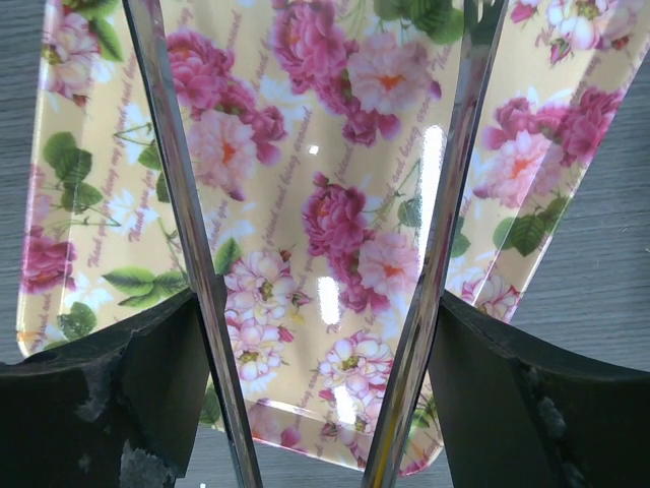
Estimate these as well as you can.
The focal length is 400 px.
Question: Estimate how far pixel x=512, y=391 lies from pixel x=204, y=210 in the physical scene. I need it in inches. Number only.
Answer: 5.6

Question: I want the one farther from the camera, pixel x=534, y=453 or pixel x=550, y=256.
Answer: pixel x=550, y=256

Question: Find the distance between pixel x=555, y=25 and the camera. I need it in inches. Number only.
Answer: 6.0

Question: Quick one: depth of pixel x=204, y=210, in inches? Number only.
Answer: 7.0

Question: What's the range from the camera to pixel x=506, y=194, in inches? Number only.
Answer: 6.8

